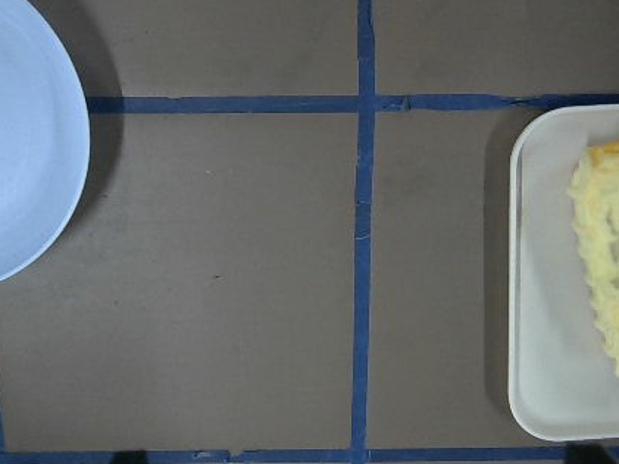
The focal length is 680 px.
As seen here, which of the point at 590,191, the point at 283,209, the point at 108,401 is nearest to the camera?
the point at 590,191

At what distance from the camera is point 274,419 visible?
0.467 metres

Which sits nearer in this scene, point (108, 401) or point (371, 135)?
point (371, 135)

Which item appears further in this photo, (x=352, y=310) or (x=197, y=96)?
(x=352, y=310)

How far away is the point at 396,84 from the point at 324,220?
95mm

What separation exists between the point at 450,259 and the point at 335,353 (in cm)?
9.8

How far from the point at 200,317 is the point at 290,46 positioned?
0.182 m

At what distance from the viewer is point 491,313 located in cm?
45.0

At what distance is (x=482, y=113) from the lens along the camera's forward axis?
417mm

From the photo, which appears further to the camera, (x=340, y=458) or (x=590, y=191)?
(x=340, y=458)

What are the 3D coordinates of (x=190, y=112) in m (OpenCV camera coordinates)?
(-0.072, -0.073, 0.414)

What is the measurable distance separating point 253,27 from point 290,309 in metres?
0.179

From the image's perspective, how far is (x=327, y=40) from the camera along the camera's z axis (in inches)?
15.90

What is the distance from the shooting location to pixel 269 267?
1.442 feet

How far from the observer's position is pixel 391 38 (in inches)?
15.92

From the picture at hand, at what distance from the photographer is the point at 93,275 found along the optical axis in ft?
1.442

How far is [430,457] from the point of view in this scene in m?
0.476

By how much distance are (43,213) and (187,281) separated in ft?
0.319

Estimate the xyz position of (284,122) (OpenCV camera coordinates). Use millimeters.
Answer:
(-15, -67, 416)

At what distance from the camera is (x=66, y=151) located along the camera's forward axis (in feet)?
1.328

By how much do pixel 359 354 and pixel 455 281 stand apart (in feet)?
0.261

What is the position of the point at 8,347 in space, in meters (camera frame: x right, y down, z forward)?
(-0.199, 0.076, 0.451)

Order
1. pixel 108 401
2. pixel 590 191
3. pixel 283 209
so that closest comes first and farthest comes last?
pixel 590 191 → pixel 283 209 → pixel 108 401
